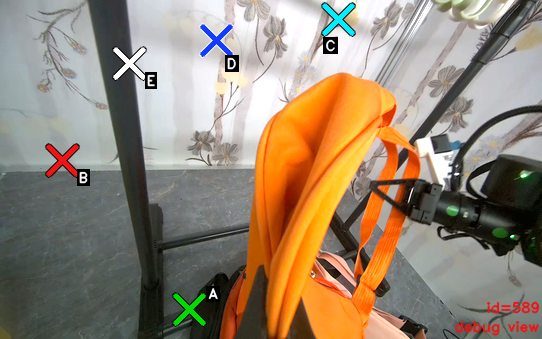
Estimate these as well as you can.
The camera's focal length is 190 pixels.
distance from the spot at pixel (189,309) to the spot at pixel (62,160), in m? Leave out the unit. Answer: 0.518
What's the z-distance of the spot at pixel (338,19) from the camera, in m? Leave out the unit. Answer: 0.611
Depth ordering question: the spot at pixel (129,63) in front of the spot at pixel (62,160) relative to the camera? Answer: Yes
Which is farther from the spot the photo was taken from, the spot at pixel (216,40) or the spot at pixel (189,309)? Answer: spot at pixel (216,40)
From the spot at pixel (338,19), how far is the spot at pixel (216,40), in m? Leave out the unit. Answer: 0.395
